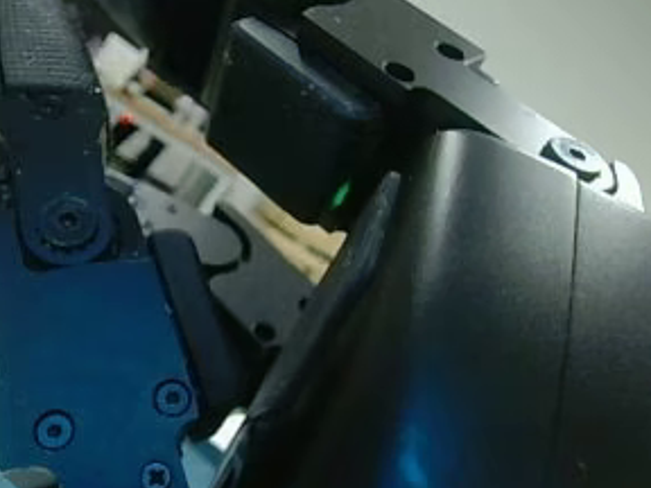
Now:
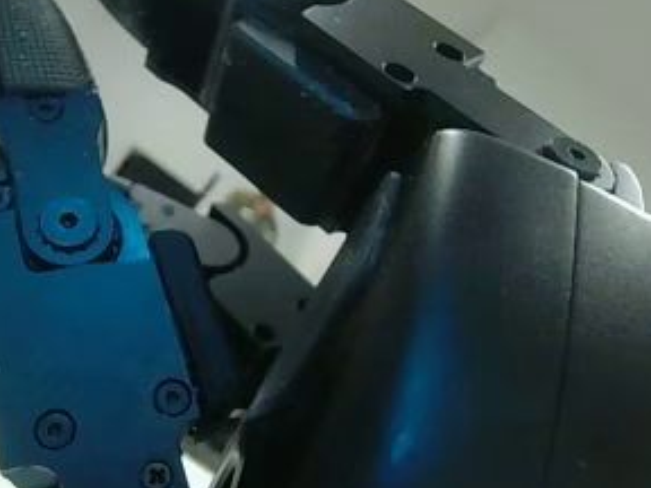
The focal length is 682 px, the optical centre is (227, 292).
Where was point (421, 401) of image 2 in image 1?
on the gripper
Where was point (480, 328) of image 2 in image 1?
on the gripper
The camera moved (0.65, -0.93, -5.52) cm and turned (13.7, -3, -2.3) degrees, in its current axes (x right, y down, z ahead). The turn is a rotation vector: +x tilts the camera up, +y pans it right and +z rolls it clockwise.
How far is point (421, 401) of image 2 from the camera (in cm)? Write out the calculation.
Same point in image 1: it moves with the camera, so can't triangulate
Depth by eye ≈ 5.5 cm
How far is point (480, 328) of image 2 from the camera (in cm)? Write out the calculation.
Same point in image 1: it moves with the camera, so can't triangulate
Depth by eye ≈ 5.8 cm
